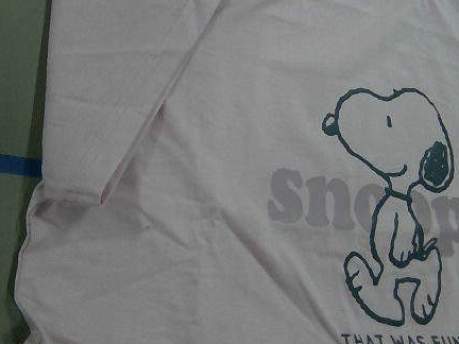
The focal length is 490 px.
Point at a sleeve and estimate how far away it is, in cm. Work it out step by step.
Location: (134, 7)
Opposite edges: (50, 28), (196, 43)
Size in the image = sqrt((196 - 50)^2 + (43 - 28)^2) = 147 px
Real size ≈ 9.3 cm
Distance from the camera = focal length * real size / size in the image = 490 * 9.3 / 147 = 31.0 cm
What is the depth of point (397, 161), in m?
0.364
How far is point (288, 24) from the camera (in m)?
0.353
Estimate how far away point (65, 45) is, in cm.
29.2
